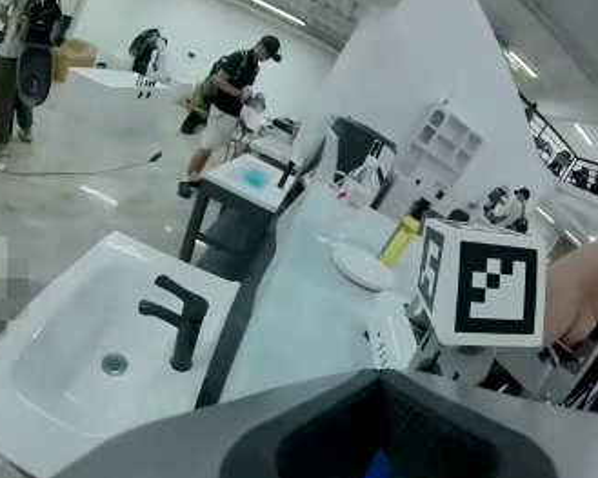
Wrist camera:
[request] I'd like the distance from the camera to the surface at <480, 217>. (in cm) No need to be exact.
[reply] 376 cm
[request] Is the surface at <239, 226> out past 310 cm from the camera? (yes/no)
[reply] no
[request] At what distance from the camera does the surface at <418, 80> appear (cm)? No need to be exact.
[reply] 309 cm
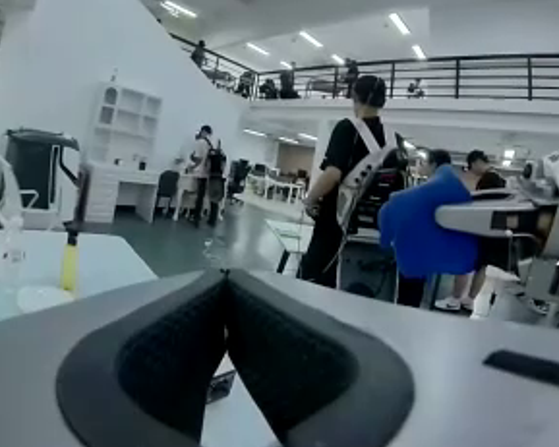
[request] I'd like the distance from the camera to the surface at <60, 16>. (in cm) No need to be exact.
[reply] 234 cm
[request] Is the surface at <244, 258> out past 820 cm from the camera? (yes/no)
[reply] no
[request] At what distance from the camera does the surface at <151, 231> appear (cm)? No need to be exact.
[reply] 371 cm
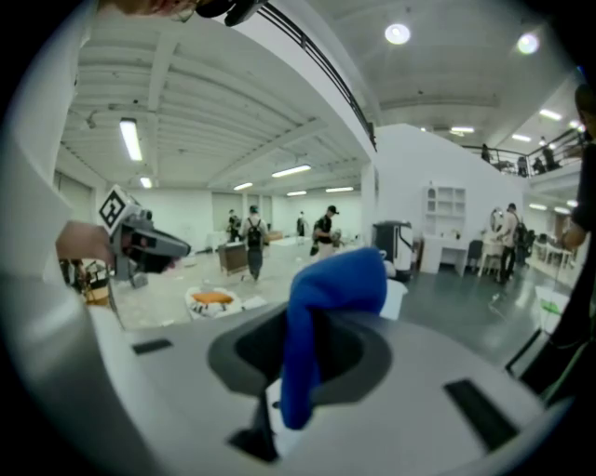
[request] I'd like the distance from the camera to the surface at <358, 113>. (in cm) No need to be exact.
[reply] 235 cm
[request] Is the surface at <397, 297> out past 100 cm from the camera? (yes/no)
[reply] no
[request] At what distance from the camera does the surface at <322, 202> appear (cm)? No need to be exact.
[reply] 650 cm
